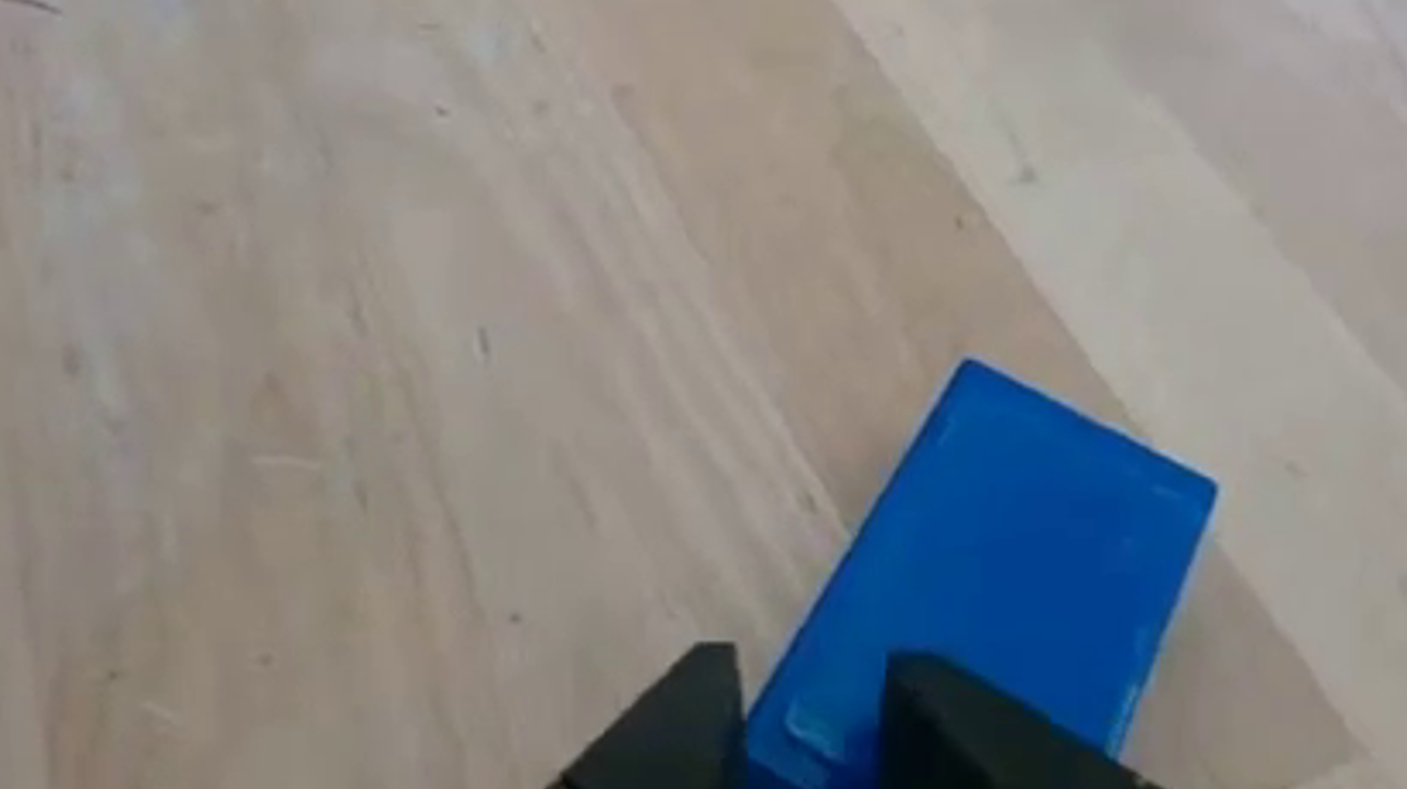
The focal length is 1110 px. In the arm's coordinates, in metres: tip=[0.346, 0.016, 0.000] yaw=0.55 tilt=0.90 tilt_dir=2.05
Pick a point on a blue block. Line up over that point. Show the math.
Blue block: pixel (1024, 547)
Spot straight below the gripper: (805, 683)
Offset right in the picture ≈ 0.021 m
Offset up in the picture ≈ 0.013 m
Picture right, in the arm's axes = (cos(yaw), sin(yaw)) = (cos(0.55), sin(0.55)) = (0.853, 0.523)
Picture up, in the arm's axes = (-sin(yaw), cos(yaw)) = (-0.523, 0.853)
Move = offset right · picture right + offset up · picture up = 0.021 · (0.853, 0.523) + 0.013 · (-0.523, 0.853) = (0.011, 0.022) m
Target = tip + move = (0.346, 0.016) + (0.011, 0.022) = (0.357, 0.038) m
Distance to move = √(0.011² + 0.022²) = 0.025 m
Lined up already (within 0.02 m)? 0.025 ≥ 0.02, so no
